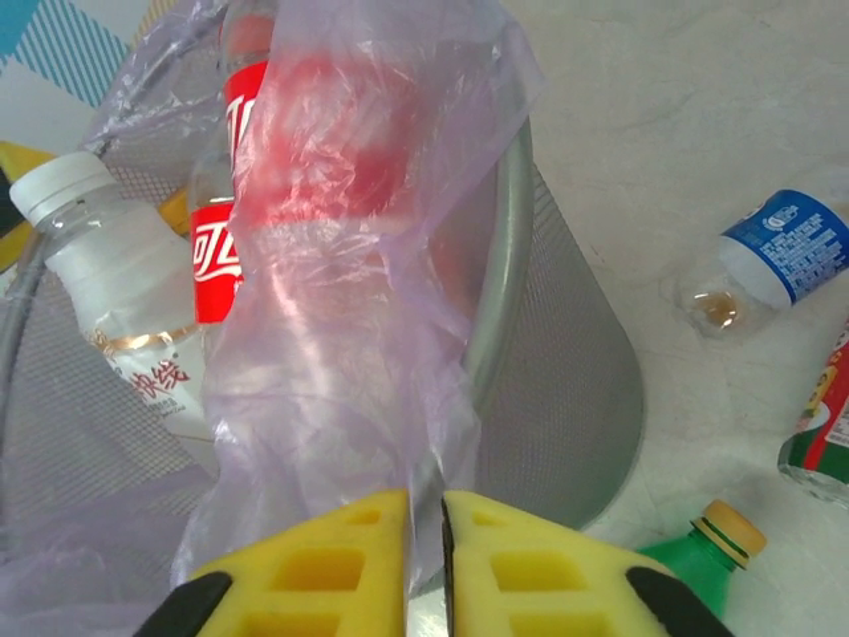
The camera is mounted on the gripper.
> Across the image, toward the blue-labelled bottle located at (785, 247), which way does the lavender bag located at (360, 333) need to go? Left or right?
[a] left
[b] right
[b]
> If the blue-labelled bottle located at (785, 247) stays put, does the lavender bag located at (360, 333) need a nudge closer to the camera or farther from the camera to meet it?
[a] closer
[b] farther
[b]
